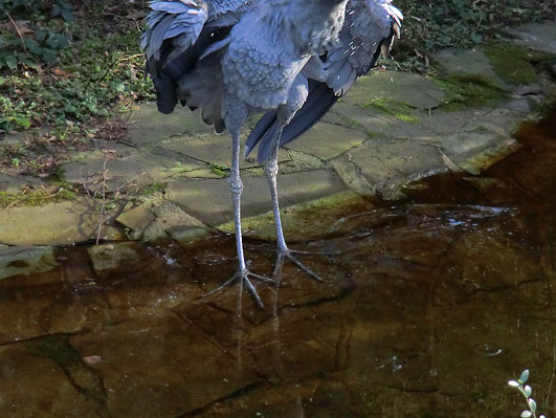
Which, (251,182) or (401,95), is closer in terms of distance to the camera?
(251,182)

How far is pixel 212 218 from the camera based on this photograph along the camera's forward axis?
3.93 meters

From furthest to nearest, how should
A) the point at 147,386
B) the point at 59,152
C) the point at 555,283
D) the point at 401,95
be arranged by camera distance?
the point at 401,95 → the point at 59,152 → the point at 555,283 → the point at 147,386

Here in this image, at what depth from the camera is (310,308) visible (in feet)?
11.3

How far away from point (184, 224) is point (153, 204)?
19 cm

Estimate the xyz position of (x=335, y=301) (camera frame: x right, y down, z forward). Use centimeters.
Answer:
(23, 36, 349)

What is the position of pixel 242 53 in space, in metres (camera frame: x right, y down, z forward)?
(-0.13, -0.55, 3.13)

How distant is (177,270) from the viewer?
11.8 ft

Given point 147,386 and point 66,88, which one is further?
point 66,88

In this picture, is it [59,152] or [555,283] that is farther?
[59,152]

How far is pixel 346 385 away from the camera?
3046 mm

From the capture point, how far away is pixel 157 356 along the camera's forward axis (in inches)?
124

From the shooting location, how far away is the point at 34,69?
16.4 ft

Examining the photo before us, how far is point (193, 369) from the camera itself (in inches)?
122

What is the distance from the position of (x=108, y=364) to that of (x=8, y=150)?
1.56 metres

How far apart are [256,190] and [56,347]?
4.42 feet

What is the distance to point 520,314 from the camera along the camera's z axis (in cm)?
338

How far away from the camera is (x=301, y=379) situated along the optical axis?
3072mm

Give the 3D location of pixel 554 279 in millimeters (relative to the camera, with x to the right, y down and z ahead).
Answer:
(1126, 286, 3614)

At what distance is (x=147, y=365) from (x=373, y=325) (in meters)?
0.85

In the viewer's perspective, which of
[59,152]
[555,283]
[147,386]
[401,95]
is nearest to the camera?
[147,386]

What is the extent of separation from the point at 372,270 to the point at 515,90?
6.83 ft

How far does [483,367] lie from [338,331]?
54cm
